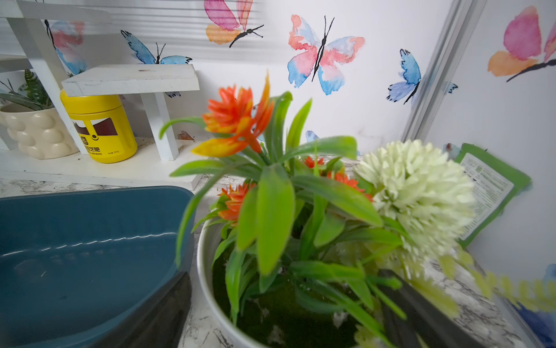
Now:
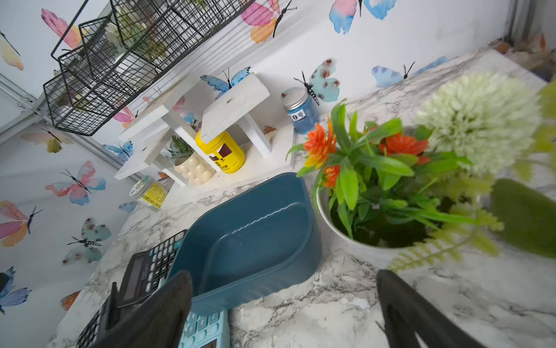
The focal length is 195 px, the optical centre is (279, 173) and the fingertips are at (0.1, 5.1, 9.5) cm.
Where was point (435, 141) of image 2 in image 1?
[380, 204]
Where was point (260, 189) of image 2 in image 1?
[126, 195]
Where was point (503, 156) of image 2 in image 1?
[445, 244]
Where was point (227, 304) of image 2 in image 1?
out of view
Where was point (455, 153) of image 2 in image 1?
[401, 225]
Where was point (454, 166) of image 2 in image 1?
[397, 241]
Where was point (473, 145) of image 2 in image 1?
[423, 221]
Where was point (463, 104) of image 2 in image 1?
[415, 168]
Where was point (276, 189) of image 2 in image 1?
[153, 203]
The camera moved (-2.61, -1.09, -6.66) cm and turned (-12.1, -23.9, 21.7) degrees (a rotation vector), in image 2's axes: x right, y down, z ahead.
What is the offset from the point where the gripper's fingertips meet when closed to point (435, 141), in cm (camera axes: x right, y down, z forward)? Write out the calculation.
In image 1: (380, 204)
Lens distortion: small
Corrected for the turn = (380, 204) rotated by (12.1, 23.9, -21.7) degrees = (521, 90)
Disparity in x = 521 - 435 = 86 px
Pixels from centre = 521 - 279 = 242 px
Depth = (focal length · move right - pixels from centre · move ahead) / disparity = (195 · (-2.61) - 242 · (-6.66)) / 86 = (-508.95 - (-1611.72)) / 86 = 1102.77 / 86 = 12.8 cm
Right of the camera ≈ 10.3 cm
Down from the camera ≈ -1.9 cm
From the fingertips = (right, down, depth) - fingertips = (10.3, -1.9, 12.8) - (0.1, 5.1, 9.5) = (10.2, -7.0, 3.3) cm
Between the fingers? no
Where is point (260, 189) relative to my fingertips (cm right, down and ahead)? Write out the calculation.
In image 1: (126, 195)
Lens distortion: small
Corrected for the turn = (126, 195) rotated by (12.1, 23.9, -21.7) degrees = (238, 184)
Disparity in x = 238 - 260 = -22 px
Pixels from centre = 238 - 279 = -41 px
Depth = (focal length · move right - pixels from centre · move ahead) / disparity = (195 · (-2.61) - (-41) · (-6.66)) / (-22) = (-508.95 - 273.06) / (-22) = -782.01 / (-22) = 35.5 cm
Right of the camera = (x - centre x) · depth / focal length = (260 - 279) · 35.5 / 195 = -3.5 cm
Down from the camera = (y - centre y) · depth / focal length = (189 - 173) · 35.5 / 195 = 2.9 cm
From the fingertips = (right, down, depth) - fingertips = (-3.5, 2.9, 35.5) - (0.1, 5.1, 9.5) = (-3.6, -2.2, 26.0) cm
Between the fingers? no
